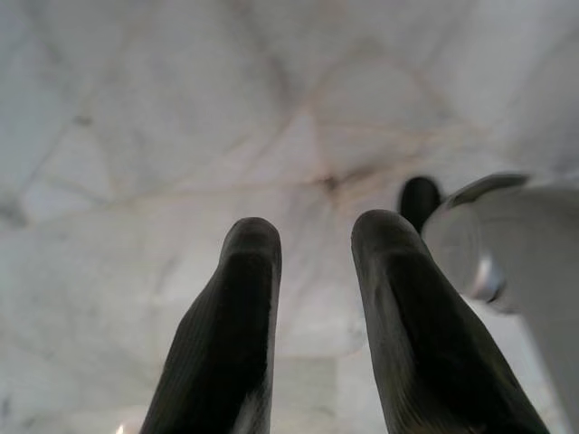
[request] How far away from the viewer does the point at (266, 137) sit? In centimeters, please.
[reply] 62.9 cm
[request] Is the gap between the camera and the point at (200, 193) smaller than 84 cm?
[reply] yes
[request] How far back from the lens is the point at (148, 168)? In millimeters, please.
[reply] 657 mm
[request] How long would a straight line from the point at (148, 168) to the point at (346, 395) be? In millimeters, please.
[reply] 544 mm
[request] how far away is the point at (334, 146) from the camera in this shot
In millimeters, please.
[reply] 620 mm
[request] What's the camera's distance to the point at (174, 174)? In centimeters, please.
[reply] 65.2 cm
